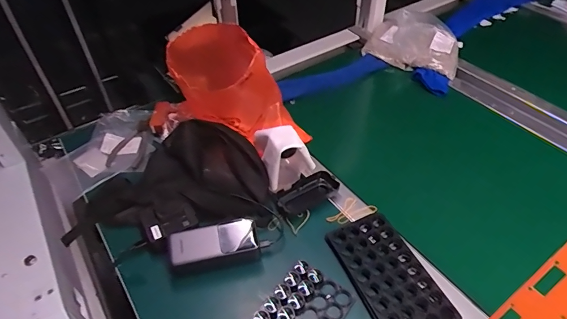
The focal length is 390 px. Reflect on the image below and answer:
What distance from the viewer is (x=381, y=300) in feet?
1.79

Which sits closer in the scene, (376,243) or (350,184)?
(376,243)

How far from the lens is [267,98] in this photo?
0.68m

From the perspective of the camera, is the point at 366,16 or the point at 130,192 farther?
the point at 366,16

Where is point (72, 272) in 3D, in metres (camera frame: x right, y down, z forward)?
(-0.355, 0.191, 0.661)

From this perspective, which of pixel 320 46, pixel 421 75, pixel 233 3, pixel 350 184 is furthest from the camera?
pixel 350 184

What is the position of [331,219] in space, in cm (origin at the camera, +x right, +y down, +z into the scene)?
(7.9, 9.9, 65.0)

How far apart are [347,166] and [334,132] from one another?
0.15 metres

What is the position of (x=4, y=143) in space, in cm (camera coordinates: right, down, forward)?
(-50.5, -2.8, 71.1)

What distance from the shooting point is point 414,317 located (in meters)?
0.52

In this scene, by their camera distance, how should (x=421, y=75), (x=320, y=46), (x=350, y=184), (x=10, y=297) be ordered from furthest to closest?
1. (x=350, y=184)
2. (x=320, y=46)
3. (x=421, y=75)
4. (x=10, y=297)

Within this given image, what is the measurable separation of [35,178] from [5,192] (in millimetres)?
54

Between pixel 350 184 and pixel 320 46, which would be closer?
pixel 320 46

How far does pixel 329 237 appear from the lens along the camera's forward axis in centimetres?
62.5

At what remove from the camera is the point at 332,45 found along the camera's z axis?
1.06 meters

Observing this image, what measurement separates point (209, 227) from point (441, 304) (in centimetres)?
33.9

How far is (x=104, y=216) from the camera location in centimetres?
64.7

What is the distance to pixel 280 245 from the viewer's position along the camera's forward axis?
61.0 cm

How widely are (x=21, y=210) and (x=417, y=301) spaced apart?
0.67 m

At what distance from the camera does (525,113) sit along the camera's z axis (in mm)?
838

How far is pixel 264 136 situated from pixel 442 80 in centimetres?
48.9

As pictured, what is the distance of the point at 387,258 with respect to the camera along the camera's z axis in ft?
1.92

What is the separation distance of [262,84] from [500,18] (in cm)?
84.0
